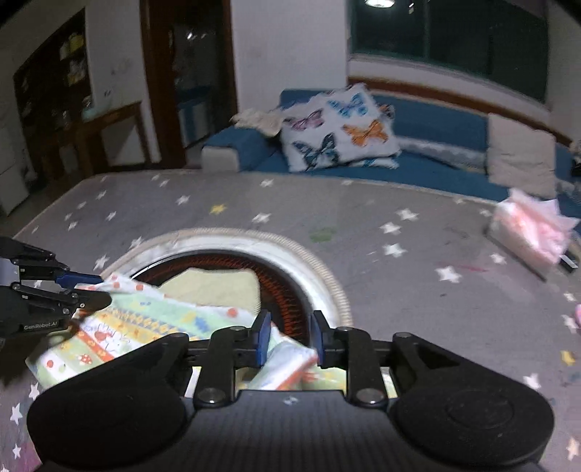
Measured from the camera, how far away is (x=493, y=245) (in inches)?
12.08

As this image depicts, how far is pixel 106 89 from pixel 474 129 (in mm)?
3140

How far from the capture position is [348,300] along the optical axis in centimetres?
25.3

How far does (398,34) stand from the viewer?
5.442 ft

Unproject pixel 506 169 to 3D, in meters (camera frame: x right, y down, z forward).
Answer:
(1.359, -0.517, 1.237)

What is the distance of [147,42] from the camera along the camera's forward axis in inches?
60.45

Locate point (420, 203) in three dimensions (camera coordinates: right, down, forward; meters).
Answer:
(0.210, -0.079, 0.397)

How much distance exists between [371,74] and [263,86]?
883 mm

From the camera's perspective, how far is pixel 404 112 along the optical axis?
4.648 ft

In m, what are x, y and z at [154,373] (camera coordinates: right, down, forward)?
(-0.037, 0.033, 0.061)

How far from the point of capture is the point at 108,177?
57.7cm

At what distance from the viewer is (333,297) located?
255 millimetres

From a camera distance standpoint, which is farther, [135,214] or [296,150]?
[296,150]

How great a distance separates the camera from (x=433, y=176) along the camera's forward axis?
128.8 cm

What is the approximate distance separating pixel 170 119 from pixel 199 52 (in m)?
1.843

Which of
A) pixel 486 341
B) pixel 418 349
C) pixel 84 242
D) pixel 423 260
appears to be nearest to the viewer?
pixel 418 349

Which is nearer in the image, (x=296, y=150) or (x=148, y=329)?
(x=148, y=329)

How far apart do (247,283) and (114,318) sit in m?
0.143

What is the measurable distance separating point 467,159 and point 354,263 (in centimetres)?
167.2

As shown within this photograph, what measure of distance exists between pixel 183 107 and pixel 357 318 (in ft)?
10.356

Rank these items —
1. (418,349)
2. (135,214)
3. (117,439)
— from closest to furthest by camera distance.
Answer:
(117,439), (418,349), (135,214)

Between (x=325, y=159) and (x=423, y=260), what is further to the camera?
(x=325, y=159)

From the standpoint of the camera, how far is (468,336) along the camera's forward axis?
206 mm
